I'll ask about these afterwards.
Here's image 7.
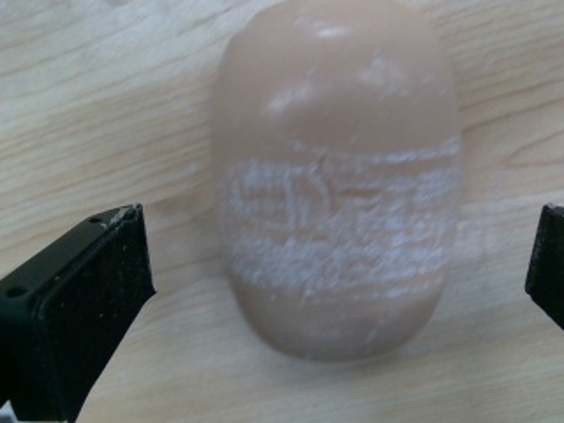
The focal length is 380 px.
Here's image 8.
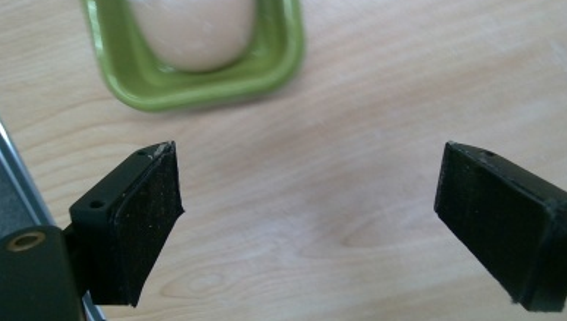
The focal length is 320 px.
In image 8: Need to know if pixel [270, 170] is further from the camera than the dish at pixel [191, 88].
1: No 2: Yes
2: Yes
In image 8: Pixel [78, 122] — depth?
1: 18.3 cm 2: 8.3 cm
1: 18.3 cm
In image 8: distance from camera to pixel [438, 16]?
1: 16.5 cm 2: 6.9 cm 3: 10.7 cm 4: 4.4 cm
1: 16.5 cm
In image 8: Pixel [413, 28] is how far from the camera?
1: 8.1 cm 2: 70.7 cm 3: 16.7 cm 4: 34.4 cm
3: 16.7 cm
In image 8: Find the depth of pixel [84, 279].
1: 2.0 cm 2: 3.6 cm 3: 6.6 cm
3: 6.6 cm
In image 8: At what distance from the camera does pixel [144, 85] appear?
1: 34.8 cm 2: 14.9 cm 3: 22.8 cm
2: 14.9 cm
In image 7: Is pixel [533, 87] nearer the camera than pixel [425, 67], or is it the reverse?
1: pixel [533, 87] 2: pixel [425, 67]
2: pixel [425, 67]
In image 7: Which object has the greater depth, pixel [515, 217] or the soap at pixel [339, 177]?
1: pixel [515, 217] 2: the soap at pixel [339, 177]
1: pixel [515, 217]
